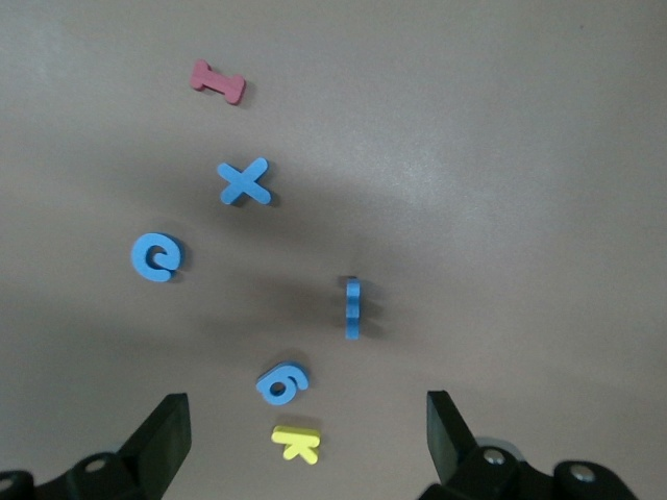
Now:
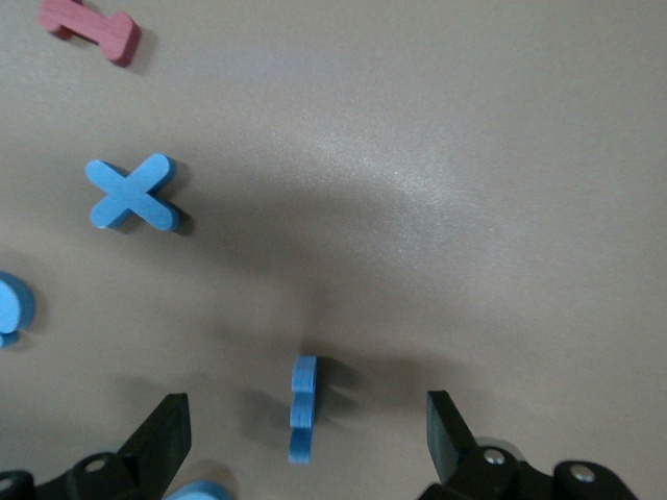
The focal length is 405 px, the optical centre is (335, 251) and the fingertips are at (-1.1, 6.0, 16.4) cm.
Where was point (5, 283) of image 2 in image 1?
[171, 240]
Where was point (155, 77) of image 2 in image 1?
[255, 111]
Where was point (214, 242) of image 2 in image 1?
[294, 210]
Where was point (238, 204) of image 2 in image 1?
[308, 186]
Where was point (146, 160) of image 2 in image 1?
[253, 162]
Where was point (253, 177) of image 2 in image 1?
[316, 169]
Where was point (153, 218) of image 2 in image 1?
[258, 196]
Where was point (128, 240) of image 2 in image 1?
[242, 212]
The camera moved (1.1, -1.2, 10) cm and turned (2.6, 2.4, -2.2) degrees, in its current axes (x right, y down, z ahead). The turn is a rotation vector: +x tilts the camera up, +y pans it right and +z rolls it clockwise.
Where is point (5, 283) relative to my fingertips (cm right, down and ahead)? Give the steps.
Match in image 1: (171, 240)
Lens distortion: small
Corrected for the turn = (171, 240) rotated by (-2.6, -2.4, 2.2) degrees = (151, 252)
Parallax in x = 151 - 5 = 146 px
Pixels from centre = 151 - 335 = -184 px
Depth = (focal length * move right - pixels from centre * move ahead) / parallax = (405 * 1.1 - (-184) * 10) / 146 = (445.5 - (-1840)) / 146 = 2285.5 / 146 = 15.7 cm
Right of the camera: about -13.0 cm
Down from the camera: about 1.3 cm
From the fingertips = (right, down, depth) - fingertips = (-13.0, 1.3, 15.7) - (-1.1, 6.0, 16.4) = (-11.9, -4.7, -0.7) cm
Between the fingers? no
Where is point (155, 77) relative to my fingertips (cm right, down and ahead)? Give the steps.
Match in image 1: (255, 111)
Lens distortion: small
Corrected for the turn = (255, 111) rotated by (-2.6, -2.4, 2.2) degrees = (244, 127)
Parallax in x = 244 - 155 = 89 px
Pixels from centre = 244 - 335 = -91 px
Depth = (focal length * move right - pixels from centre * move ahead) / parallax = (405 * 1.1 - (-91) * 10) / 89 = (445.5 - (-910)) / 89 = 1355.5 / 89 = 15.2 cm
Right of the camera: about -6.9 cm
Down from the camera: about -6.7 cm
From the fingertips = (right, down, depth) - fingertips = (-6.9, -6.7, 15.2) - (-1.1, 6.0, 16.4) = (-5.8, -12.7, -1.2) cm
Between the fingers? no
